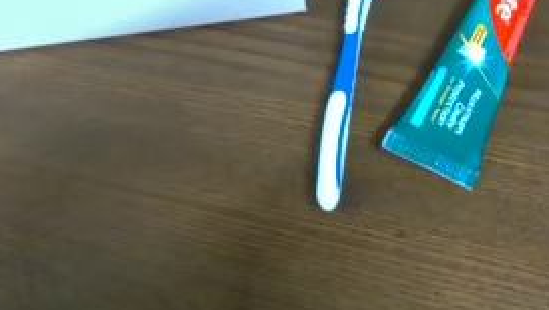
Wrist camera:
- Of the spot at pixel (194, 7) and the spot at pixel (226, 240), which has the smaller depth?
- That's the spot at pixel (226, 240).
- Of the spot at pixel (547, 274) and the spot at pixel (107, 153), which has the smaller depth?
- That's the spot at pixel (547, 274).
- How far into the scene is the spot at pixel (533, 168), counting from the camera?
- About 0.242 m.
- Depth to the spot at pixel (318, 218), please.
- Its depth is about 0.239 m.
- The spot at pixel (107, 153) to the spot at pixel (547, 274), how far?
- The distance is about 0.165 m.
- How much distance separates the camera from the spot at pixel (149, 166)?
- I'd say 0.258 m.
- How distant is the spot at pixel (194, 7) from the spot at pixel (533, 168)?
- The distance is about 0.152 m.
